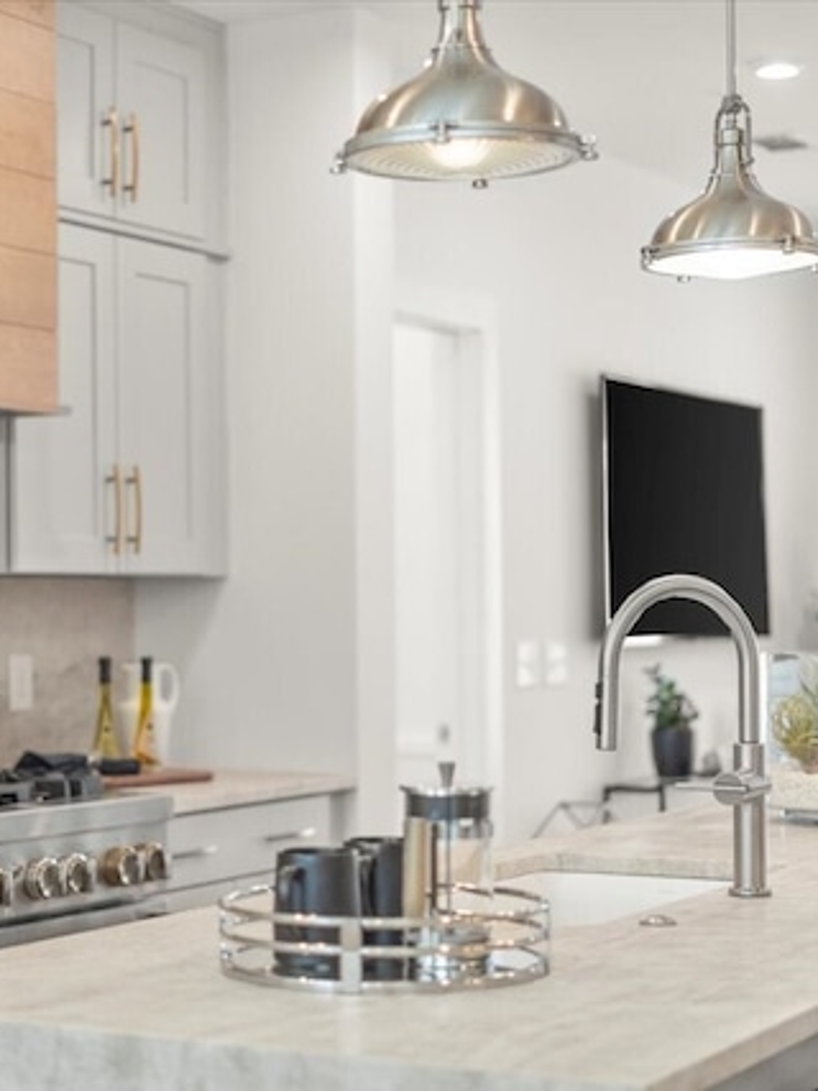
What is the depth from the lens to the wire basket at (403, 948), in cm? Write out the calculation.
Edge pixels: (217, 938), (549, 940)
True span across the view ≈ 33.7 cm
Apparent span = √((549 − 217)² + (940 − 938)²) = 332 px
Focal length ≈ 2250 px
Distance = focal length × true span ÷ apparent span = 2250 × 33.7 ÷ 332 = 228.4 cm
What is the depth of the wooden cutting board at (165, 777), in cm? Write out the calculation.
Edge pixels: (101, 780), (214, 772)
True span across the view ≈ 24.9 cm
Apparent span = √((214 − 101)² + (780 − 772)²) = 113 px
Distance = focal length × true span ÷ apparent span = 2250 × 24.9 ÷ 113 = 495.8 cm
